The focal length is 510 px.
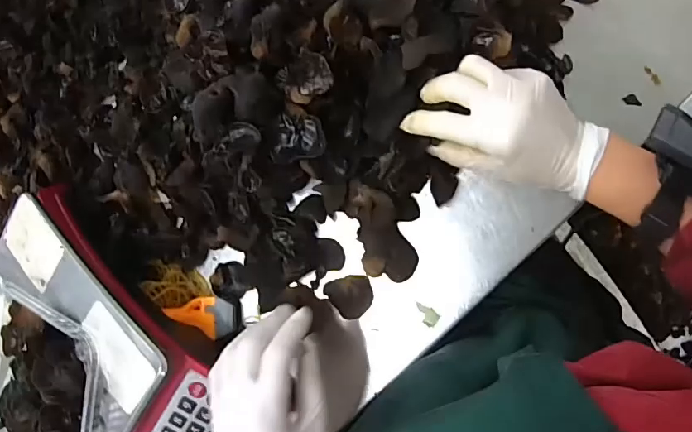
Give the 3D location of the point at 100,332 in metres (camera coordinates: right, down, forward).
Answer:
(-0.198, 0.085, 0.363)

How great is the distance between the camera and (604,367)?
0.823 ft

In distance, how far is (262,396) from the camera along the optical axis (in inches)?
11.53

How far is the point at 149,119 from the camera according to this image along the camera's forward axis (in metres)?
0.456

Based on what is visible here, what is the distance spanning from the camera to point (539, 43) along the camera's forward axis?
0.379m

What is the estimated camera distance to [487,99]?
0.327 meters

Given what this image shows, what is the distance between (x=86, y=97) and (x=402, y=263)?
380 mm

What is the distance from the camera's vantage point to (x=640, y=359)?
252mm

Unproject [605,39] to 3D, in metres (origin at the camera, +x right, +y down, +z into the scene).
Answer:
(0.219, -0.162, 0.385)

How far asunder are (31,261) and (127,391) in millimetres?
149

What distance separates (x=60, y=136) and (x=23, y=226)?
0.454 feet

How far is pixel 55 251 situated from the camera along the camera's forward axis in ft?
1.237

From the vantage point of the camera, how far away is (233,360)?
1.038ft

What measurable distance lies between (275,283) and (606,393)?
0.288m

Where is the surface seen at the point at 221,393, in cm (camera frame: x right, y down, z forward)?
(-8.6, 11.5, 31.9)

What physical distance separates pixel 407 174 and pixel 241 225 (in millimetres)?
140

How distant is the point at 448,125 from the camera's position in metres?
0.344
